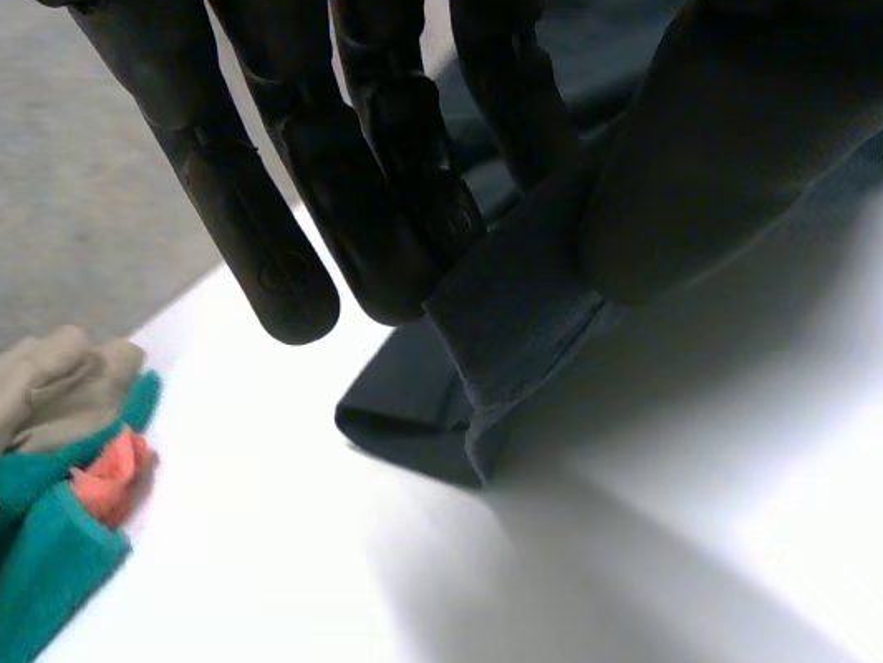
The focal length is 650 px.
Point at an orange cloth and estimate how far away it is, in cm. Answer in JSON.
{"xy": [105, 489], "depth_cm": 34.9}
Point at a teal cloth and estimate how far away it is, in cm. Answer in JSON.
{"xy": [47, 549], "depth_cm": 32.5}
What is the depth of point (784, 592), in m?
0.19
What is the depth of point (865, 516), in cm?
19.6
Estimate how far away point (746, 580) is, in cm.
19.6
